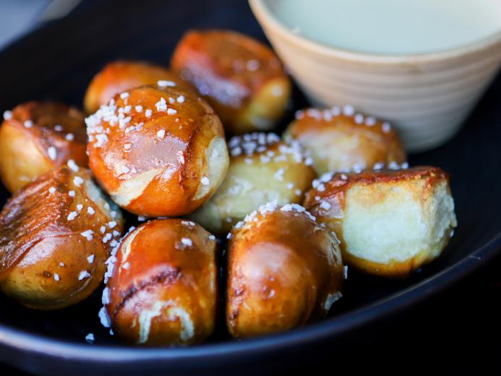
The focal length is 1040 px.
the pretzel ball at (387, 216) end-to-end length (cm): 4.0
